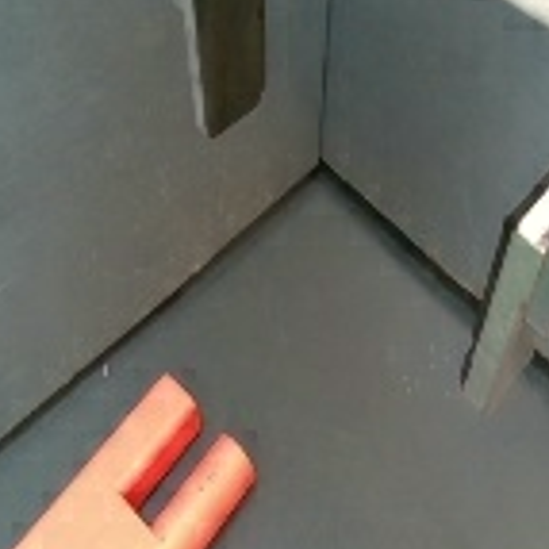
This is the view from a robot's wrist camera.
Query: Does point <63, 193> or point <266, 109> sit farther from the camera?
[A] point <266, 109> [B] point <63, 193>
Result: A
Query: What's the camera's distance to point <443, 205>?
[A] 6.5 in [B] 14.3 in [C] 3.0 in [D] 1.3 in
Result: B
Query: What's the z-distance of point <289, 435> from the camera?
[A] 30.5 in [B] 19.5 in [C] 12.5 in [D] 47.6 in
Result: C
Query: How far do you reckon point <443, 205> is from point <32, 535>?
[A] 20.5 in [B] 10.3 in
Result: B
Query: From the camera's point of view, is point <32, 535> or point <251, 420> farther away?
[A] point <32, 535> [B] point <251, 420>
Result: B
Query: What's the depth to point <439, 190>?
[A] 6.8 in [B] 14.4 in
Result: B
